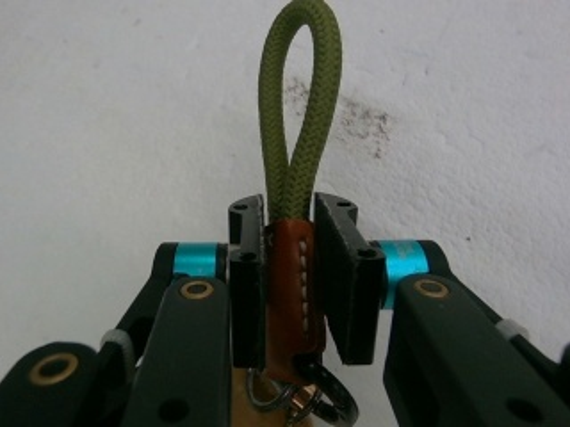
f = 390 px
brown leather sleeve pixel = (293, 294)
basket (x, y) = no basket visible
